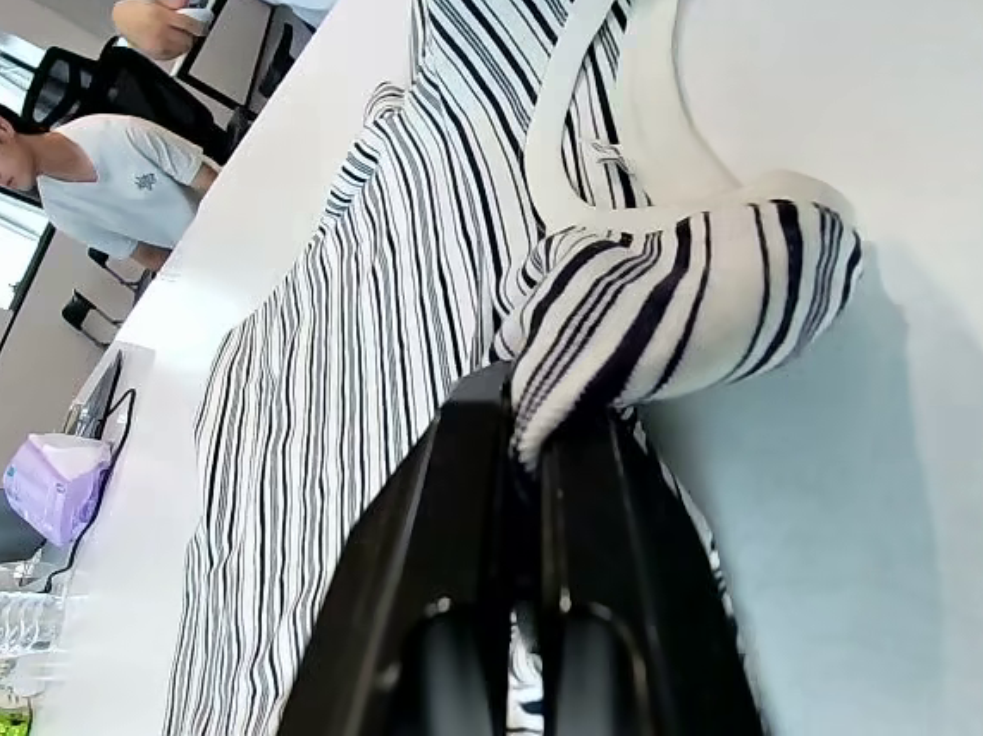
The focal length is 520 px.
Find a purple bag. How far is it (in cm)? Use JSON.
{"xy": [55, 473], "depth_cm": 60.3}
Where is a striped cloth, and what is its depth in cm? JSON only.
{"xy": [596, 305], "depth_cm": 7.1}
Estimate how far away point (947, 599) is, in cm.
9.4
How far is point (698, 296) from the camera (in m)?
0.068
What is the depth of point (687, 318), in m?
0.068
